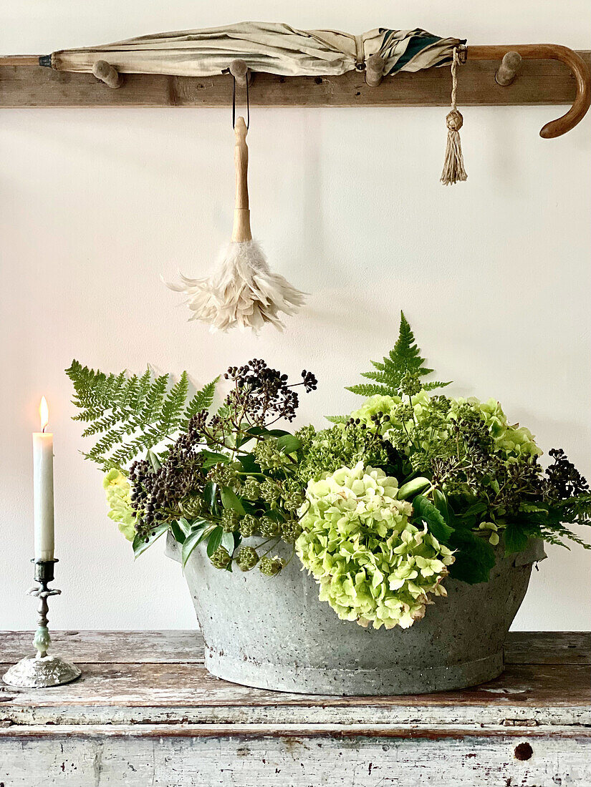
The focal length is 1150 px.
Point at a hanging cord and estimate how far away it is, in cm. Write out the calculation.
Pixel: (454, 139)
Edges: (450, 183), (455, 48)
Span in pixels = √((455 - 450)² + (183 - 48)²) = 135 px
Actual span ≈ 20.6 cm
Distance from the camera = focal length × actual span / span in pixels = 1150 × 20.6 / 135 = 175.5 cm
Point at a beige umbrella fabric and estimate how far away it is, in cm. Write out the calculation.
Pixel: (262, 50)
Edges: (51, 56), (461, 41)
Span in pixels = √((461 - 51)² + (56 - 41)²) = 410 px
Actual span ≈ 63.0 cm
Distance from the camera = focal length × actual span / span in pixels = 1150 × 63.0 / 410 = 176.7 cm
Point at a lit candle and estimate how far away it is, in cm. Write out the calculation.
Pixel: (42, 488)
Edges: (42, 398), (44, 559)
Span in pixels = √((44 - 42)² + (559 - 398)²) = 161 px
Actual span ≈ 20.9 cm
Distance from the camera = focal length × actual span / span in pixels = 1150 × 20.9 / 161 = 149.3 cm
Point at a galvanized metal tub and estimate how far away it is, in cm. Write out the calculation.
Pixel: (346, 650)
Edges: (201, 628), (503, 634)
Span in pixels = √((503 - 201)² + (634 - 628)²) = 302 px
Actual span ≈ 36.4 cm
Distance from the camera = focal length × actual span / span in pixels = 1150 × 36.4 / 302 = 138.6 cm
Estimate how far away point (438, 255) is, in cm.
186.4
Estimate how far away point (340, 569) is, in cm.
128.0
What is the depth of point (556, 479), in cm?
138.8
